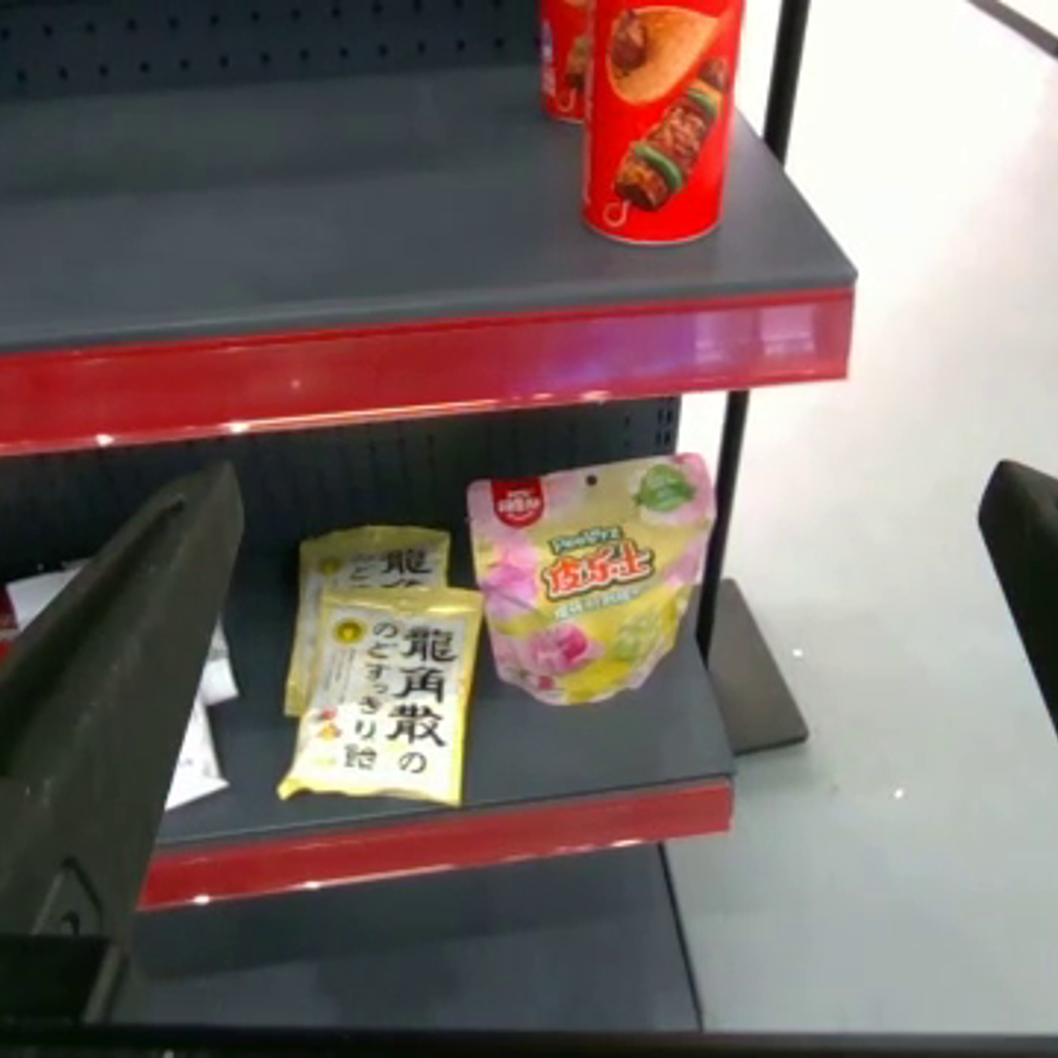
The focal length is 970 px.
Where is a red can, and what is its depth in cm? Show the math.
Location: (668, 119)
Endpoints: (582, 117), (729, 123)
Span in the image = sqrt((729 - 582)^2 + (123 - 117)^2) = 147 px
Real span ≈ 6.4 cm
Depth = focal length * real span / span in the image = 970 * 6.4 / 147 = 42.2 cm
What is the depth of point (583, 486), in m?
0.67
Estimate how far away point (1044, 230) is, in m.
2.35
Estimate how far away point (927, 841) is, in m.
1.27
